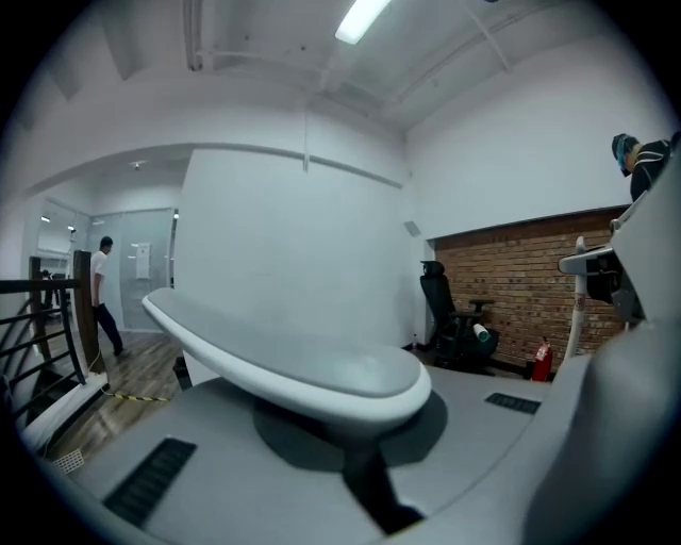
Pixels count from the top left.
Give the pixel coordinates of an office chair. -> 452,320
